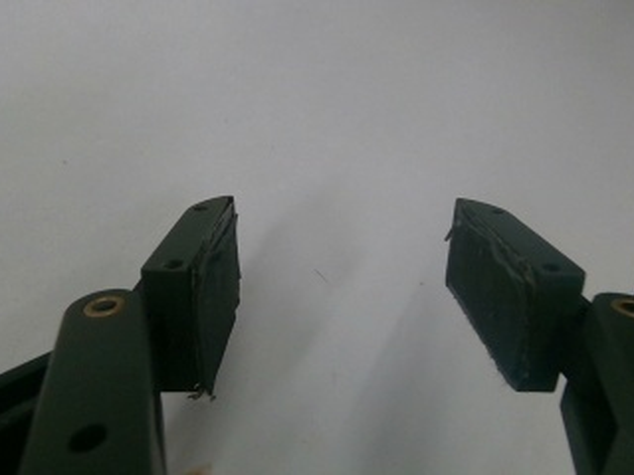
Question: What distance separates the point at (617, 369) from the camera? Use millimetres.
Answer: It's roughly 59 mm from the lens.

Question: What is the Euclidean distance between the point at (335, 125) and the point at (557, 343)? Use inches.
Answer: Best guess: 4.4 in.

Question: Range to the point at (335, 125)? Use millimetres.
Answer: 161 mm or so.

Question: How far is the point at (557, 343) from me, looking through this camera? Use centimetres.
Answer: About 7.4 cm from the camera.

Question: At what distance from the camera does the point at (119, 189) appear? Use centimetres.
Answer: It's 13.3 cm away.

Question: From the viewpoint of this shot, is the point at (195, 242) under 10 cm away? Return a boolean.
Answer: true

